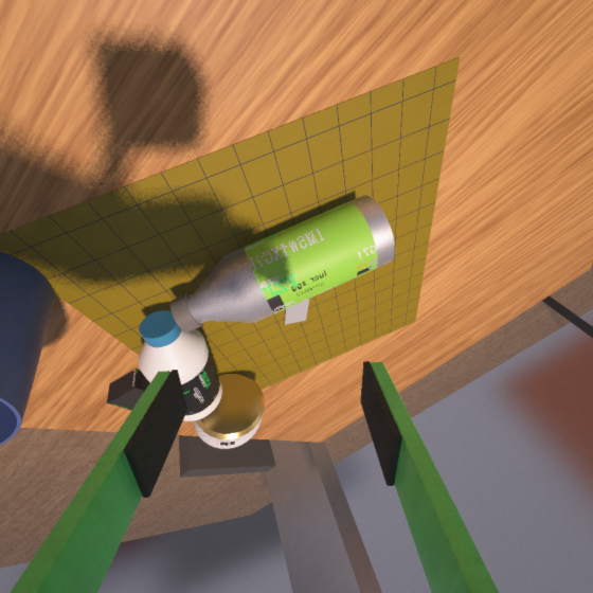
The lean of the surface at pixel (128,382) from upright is 1°.
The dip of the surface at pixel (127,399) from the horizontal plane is 1°.
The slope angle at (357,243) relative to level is 35°.
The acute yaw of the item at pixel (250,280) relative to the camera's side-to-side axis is 15°.
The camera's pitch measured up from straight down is 48°.
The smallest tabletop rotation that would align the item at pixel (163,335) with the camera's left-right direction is 89°.
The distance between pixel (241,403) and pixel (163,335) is 6 in.
